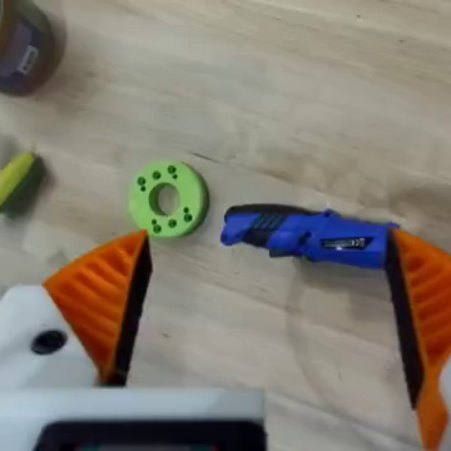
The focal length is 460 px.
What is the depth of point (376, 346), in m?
0.486
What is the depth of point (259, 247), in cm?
51.3
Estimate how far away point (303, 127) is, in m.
0.505
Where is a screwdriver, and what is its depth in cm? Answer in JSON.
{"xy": [308, 234], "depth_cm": 46.1}
